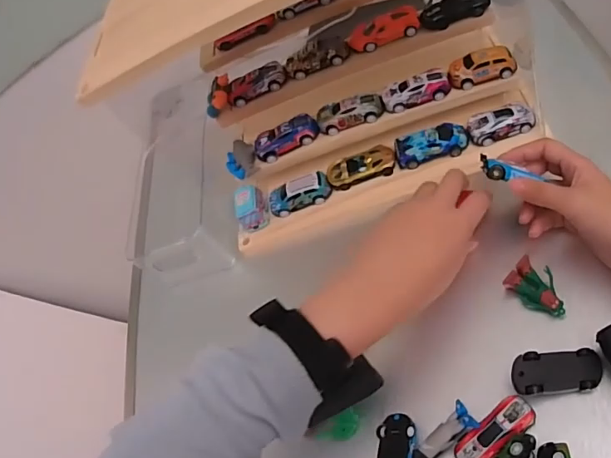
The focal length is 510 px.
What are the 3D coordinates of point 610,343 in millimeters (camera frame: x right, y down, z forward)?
(212, 76, 303)

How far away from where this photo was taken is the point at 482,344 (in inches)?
15.08

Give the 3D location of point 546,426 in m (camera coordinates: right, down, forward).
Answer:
(0.178, 0.143, 0.326)

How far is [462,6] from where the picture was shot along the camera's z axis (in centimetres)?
43.2

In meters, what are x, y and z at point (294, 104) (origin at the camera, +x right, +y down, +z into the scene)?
(-0.014, -0.152, 0.608)

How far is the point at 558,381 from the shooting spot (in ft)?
1.05

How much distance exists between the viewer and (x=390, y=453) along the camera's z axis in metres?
0.35

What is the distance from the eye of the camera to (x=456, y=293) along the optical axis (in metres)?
0.42

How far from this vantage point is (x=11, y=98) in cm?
77.1

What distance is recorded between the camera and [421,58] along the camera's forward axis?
0.46m

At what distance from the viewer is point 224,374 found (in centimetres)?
30.5

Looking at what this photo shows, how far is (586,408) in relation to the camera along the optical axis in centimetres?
31.8
